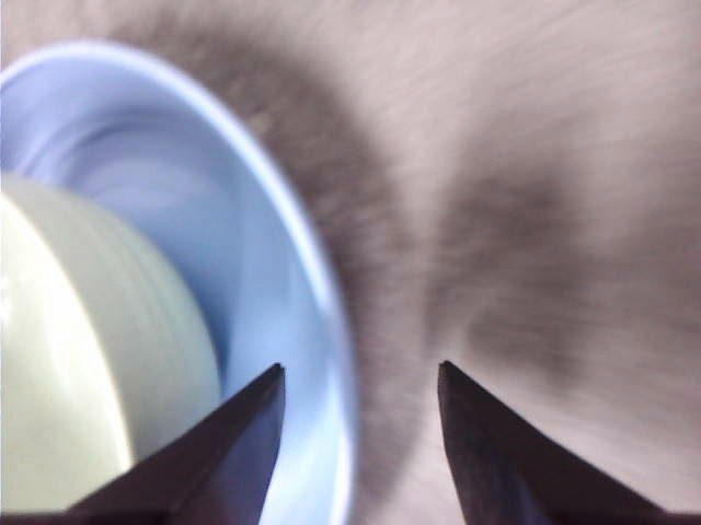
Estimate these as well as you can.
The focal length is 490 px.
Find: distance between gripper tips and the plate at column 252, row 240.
About 0.066 metres.

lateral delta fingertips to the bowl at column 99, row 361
0.062 metres to the left.

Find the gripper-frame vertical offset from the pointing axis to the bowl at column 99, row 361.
0.008 metres up.

